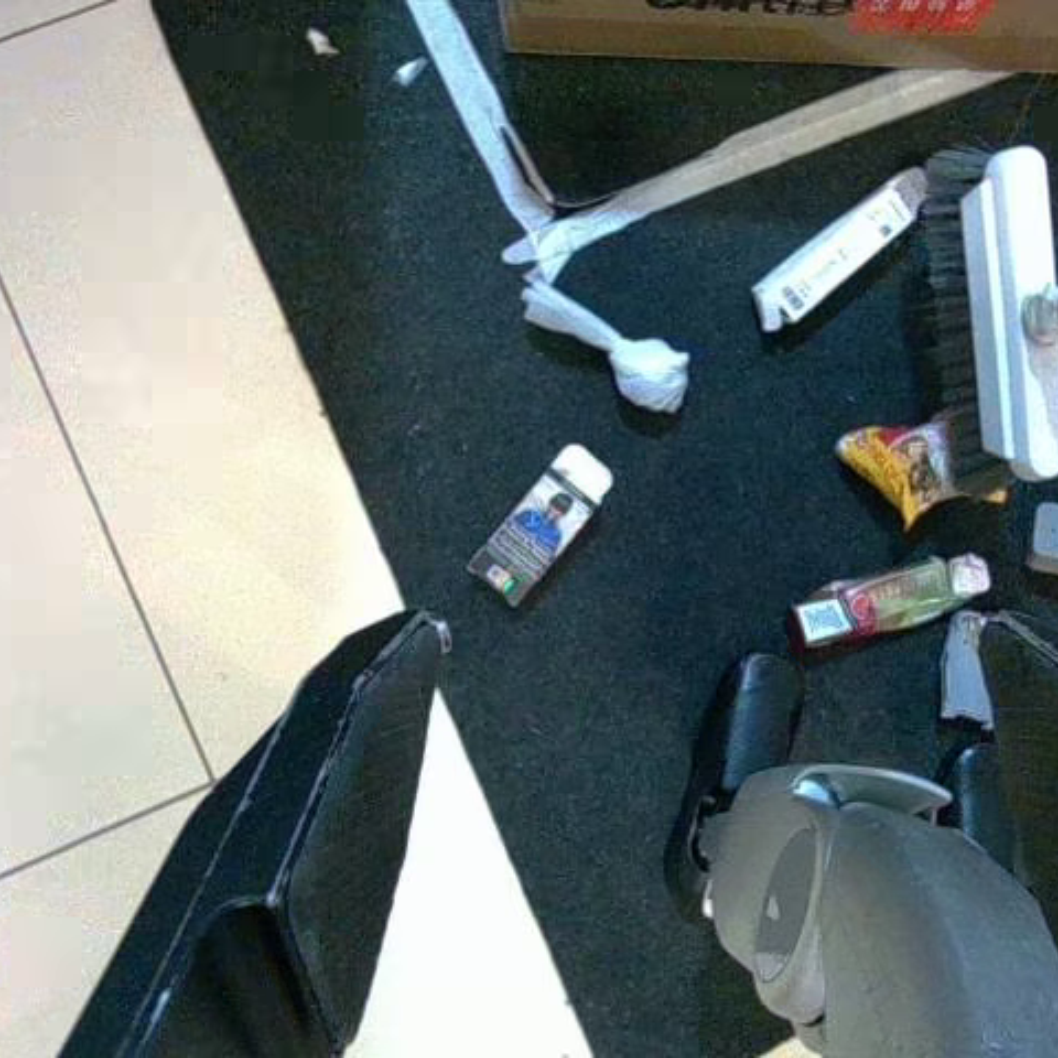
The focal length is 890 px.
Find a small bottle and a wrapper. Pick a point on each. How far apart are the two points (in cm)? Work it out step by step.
Small bottle: at (543, 521), depth ≈ 65.9 cm
Wrapper: at (902, 470), depth ≈ 66.0 cm
Gap across the image ≈ 26.9 cm
Depth gap = 66.0 - 65.9 = 0.1 cm
Straight-line distance = √(gap across the image² + depth gap²) = √(26.9² + 0.1²) = 26.9 cm
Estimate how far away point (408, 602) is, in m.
0.672
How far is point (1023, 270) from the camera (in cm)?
56.4
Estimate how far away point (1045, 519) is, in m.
0.687
